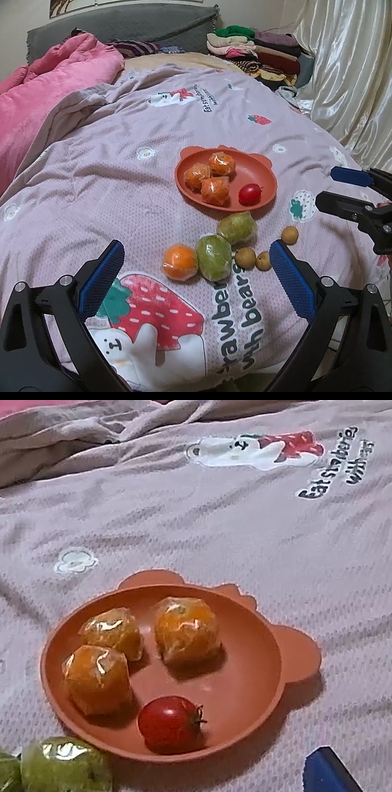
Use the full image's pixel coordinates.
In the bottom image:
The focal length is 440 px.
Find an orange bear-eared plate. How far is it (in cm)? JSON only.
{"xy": [252, 666], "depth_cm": 25.9}
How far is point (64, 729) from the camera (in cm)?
25.5
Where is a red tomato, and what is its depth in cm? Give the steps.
Position in the image: (169, 724)
Edges: (138, 730), (204, 721)
Size in pixels = sqrt((204 - 138)**2 + (730 - 721)**2) = 67 px
True size ~ 3.5 cm
Distance from the camera = focal length * true size / size in pixels = 440 * 3.5 / 67 = 23.0 cm
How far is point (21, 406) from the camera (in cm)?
52.5
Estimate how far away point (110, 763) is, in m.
0.235
